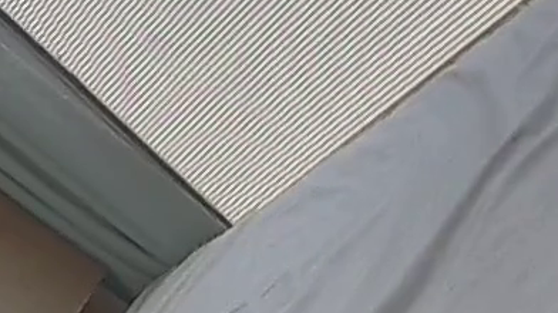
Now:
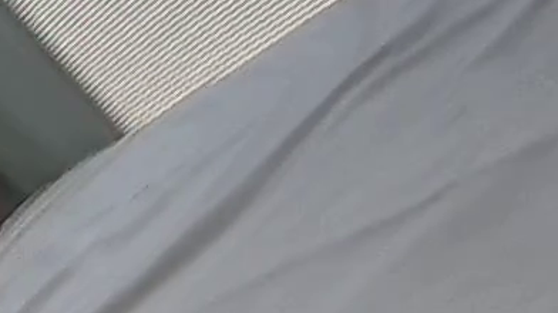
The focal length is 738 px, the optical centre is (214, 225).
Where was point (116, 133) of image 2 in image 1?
[221, 223]
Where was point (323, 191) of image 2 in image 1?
[501, 275]
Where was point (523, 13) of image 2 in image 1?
out of view
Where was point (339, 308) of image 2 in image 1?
out of view
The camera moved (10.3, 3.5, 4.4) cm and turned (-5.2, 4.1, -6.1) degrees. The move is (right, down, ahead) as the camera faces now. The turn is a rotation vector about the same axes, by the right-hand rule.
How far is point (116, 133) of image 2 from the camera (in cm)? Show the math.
Match in image 1: (221, 223)
Lens distortion: small
With the camera's turn undone = (221, 223) rotated by (5.2, -4.1, 6.1) degrees = (172, 154)
Disparity in x = 172 − 116 = 56 px
Pixels from centre = 172 − 214 = -42 px
Depth = (focal length × move right − pixels from centre × move ahead) / disparity = (738 × 10.3 − (-42) × 4.4) / 56 = (7601.4 − (-184.8)) / 56 = 7786.2 / 56 = 139.0 cm
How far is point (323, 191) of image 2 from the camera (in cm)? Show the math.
Match in image 1: (501, 275)
Lens distortion: too large to triangulate
Estimated depth ≈ 53.2 cm
